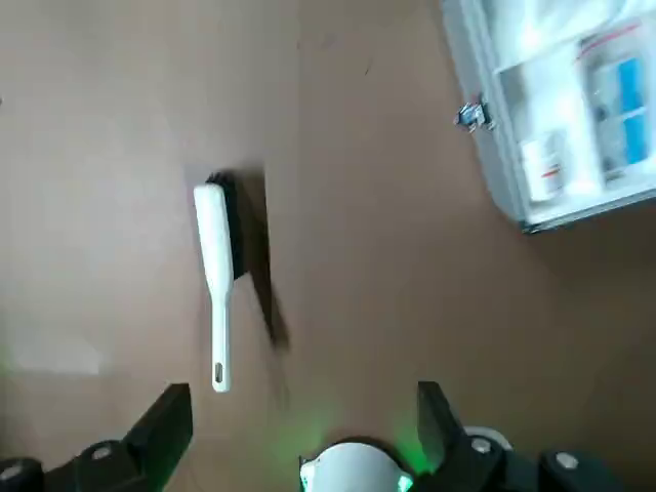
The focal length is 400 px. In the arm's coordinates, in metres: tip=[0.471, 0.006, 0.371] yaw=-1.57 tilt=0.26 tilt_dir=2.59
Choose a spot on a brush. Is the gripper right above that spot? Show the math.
Brush: at (215, 197)
Where the gripper would land: (364, 193)
Gap right in the image ~ -0.175 m
Gap up in the image ~ 0.003 m
Image right, in the arm's axes = (cos(yaw), sin(yaw)) = (cos(-1.57), sin(-1.57)) = (0.001, -1.000)
Image up, in the arm's axes = (-sin(yaw), cos(yaw)) = (1.000, 0.001)
Move = gap right * image right + gap up * image up = -0.175 * (0.001, -1.000) + 0.003 * (1.000, 0.001) = (0.003, 0.175) m
Goal = tip + move = (0.471, 0.006) + (0.003, 0.175) = (0.474, 0.181) m
Length of the move = sqrt(0.003**2 + 0.175**2) = 0.175 m
Lined up (within 0.02 m)? 0.175 >= 0.02, so no
